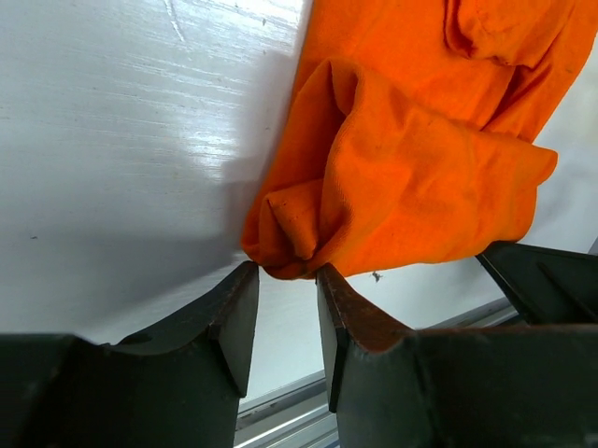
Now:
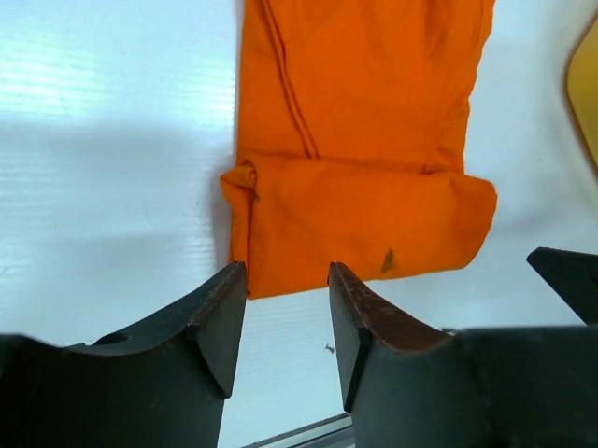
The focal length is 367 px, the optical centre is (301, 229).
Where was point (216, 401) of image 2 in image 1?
on the gripper
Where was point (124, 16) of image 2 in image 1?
out of view
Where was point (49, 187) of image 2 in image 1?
out of view
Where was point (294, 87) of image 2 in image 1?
out of view
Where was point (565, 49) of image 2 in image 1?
out of view
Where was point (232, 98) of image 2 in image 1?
out of view
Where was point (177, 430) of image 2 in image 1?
on the gripper
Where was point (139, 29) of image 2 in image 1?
out of view
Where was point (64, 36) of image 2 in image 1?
out of view
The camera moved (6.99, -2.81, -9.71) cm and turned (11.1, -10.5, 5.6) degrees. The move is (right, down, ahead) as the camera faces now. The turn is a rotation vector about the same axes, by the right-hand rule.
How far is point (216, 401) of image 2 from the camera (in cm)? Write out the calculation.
Same point in image 1: it moves with the camera, so can't triangulate
Estimated depth ≈ 12.4 cm
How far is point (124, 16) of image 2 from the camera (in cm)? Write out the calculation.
Same point in image 1: out of view, so can't triangulate
Estimated depth ≈ 18.1 cm
